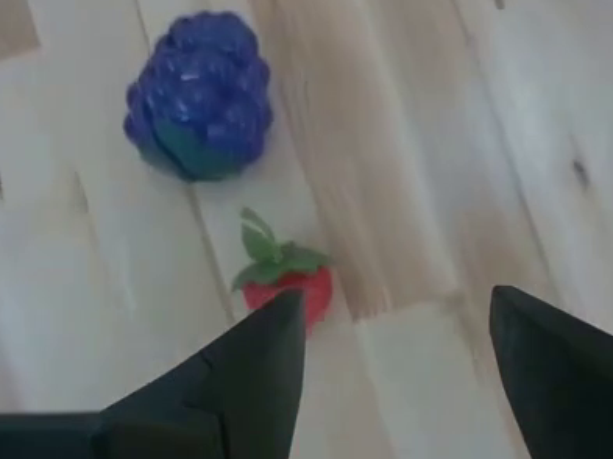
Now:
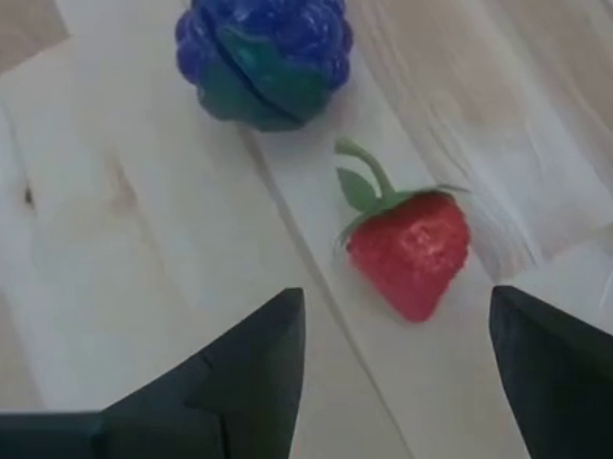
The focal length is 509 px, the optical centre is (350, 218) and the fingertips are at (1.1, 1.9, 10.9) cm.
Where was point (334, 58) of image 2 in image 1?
[250, 142]
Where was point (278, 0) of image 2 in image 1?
[205, 102]
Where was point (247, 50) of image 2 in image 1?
[174, 137]
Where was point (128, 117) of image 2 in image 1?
[86, 133]
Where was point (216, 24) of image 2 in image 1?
[152, 115]
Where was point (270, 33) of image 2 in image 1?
[195, 127]
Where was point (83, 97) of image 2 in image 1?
[49, 106]
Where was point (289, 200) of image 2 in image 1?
[210, 230]
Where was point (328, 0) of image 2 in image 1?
[253, 93]
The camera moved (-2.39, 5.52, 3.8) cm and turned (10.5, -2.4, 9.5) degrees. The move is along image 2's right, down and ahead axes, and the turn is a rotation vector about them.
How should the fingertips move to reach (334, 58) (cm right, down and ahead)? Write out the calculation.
In image 1: (250, 142)
Lens distortion: small
With the camera's turn undone = (250, 142) rotated by (-10.5, 2.4, -9.5) degrees = (269, 251)
Parallax in y = 251 - 58 = 193 px
Pixels from centre = 251 - 218 = 33 px
Depth = (focal length · move down - pixels from centre · move ahead) / parallax = (509 · 5.52 - 33 · 3.8) / 193 = (2809.68 - 125.4) / 193 = 2684.28 / 193 = 13.9 cm
Right of the camera = (x - centre x) · depth / focal length = (334 - 350) · 13.9 / 509 = -0.4 cm
Down from the camera = (y - centre y) · depth / focal length = (58 - 218) · 13.9 / 509 = -4.4 cm
Offset = (right, down, depth) - fingertips = (-0.4, -4.4, 13.9) - (1.1, 1.9, 10.9) = (-1.5, -6.3, 3.0) cm
Would closing now pinch that exact spot? no
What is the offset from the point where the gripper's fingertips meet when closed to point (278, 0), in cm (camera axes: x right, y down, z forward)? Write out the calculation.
In image 1: (205, 102)
Lens distortion: small
With the camera's turn undone = (205, 102) rotated by (-10.5, 2.4, -9.5) degrees = (221, 220)
Parallax in y = 220 - 0 = 220 px
Pixels from centre = 220 - 218 = 2 px
Depth = (focal length · move down - pixels from centre · move ahead) / parallax = (509 · 5.52 - 2 · 3.8) / 220 = (2809.68 - 7.6) / 220 = 2802.08 / 220 = 12.7 cm
Right of the camera = (x - centre x) · depth / focal length = (278 - 350) · 12.7 / 509 = -1.8 cm
Down from the camera = (y - centre y) · depth / focal length = (0 - 218) · 12.7 / 509 = -5.4 cm
Offset = (right, down, depth) - fingertips = (-1.8, -5.4, 12.7) - (1.1, 1.9, 10.9) = (-2.9, -7.3, 1.8) cm
Would closing now pinch that exact spot? no
